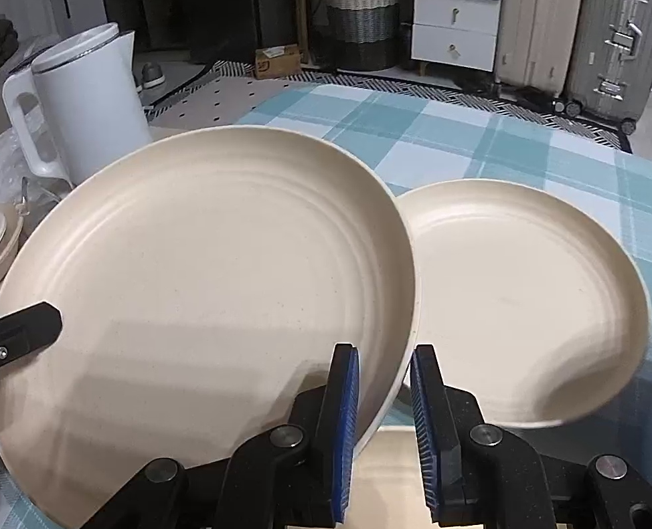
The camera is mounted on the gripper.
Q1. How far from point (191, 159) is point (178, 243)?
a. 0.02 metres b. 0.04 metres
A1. b

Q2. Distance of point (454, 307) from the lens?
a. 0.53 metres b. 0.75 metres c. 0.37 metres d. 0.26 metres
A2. d

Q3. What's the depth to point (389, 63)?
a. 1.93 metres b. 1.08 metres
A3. a

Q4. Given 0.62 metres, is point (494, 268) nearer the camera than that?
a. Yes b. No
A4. a

